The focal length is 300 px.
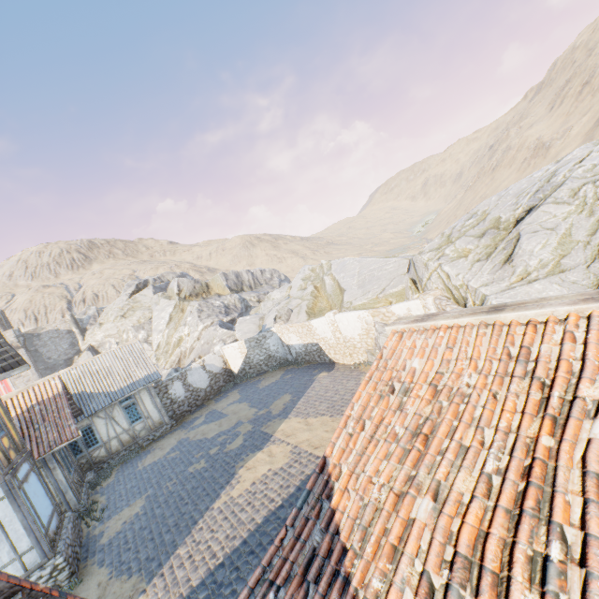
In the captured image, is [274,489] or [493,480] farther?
[274,489]

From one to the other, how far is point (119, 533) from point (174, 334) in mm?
31424

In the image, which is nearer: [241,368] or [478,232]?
[478,232]

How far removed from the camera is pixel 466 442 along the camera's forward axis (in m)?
2.98

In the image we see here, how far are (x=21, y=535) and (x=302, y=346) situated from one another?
15.4m

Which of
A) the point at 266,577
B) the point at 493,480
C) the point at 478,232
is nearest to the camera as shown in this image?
the point at 493,480

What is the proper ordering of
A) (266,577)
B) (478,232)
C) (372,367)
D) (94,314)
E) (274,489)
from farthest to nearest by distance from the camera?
1. (94,314)
2. (478,232)
3. (274,489)
4. (372,367)
5. (266,577)

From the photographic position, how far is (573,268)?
8.91 m

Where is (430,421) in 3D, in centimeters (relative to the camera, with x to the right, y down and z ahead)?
(147, 138, 338)

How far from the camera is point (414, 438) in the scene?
3396 millimetres

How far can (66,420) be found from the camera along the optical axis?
46.0 feet

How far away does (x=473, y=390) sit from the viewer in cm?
331

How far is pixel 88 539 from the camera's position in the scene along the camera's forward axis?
37.6ft

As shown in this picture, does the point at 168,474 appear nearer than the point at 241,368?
Yes

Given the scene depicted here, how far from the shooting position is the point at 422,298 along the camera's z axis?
482 inches

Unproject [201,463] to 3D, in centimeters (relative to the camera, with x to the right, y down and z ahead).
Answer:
(-441, 740, 1349)

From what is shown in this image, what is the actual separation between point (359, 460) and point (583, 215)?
38.1 ft

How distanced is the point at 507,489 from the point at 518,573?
1.84 feet

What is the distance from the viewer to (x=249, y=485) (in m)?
10.5

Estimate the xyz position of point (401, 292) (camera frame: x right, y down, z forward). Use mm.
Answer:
(5796, -401, 17094)

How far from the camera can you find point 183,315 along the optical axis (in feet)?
138

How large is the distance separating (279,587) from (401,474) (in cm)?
170

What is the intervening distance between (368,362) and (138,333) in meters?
38.4
